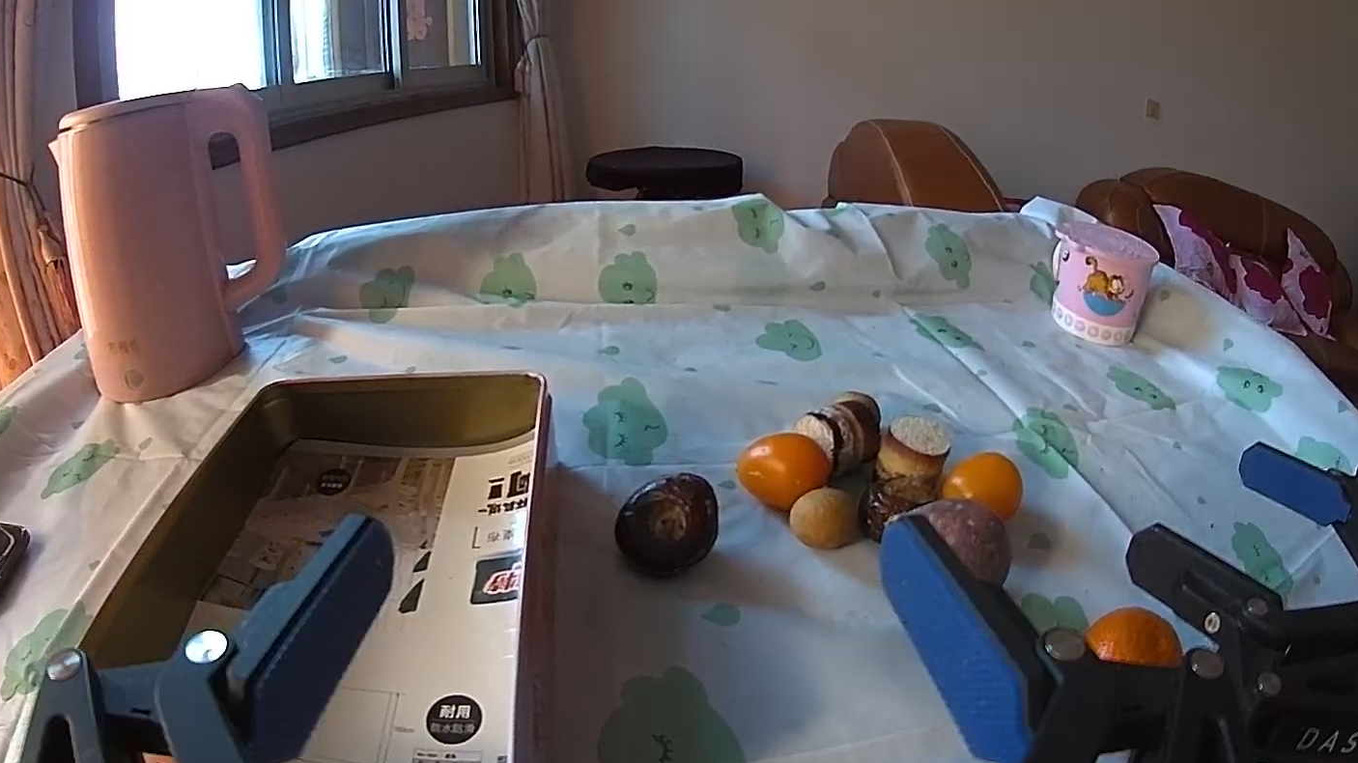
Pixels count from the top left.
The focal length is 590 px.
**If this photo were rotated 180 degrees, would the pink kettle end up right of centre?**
Yes.

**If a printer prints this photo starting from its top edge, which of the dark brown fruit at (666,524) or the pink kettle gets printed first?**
The pink kettle.

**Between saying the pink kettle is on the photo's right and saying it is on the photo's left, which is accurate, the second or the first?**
The second.

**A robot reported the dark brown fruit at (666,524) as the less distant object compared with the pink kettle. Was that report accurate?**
Yes.

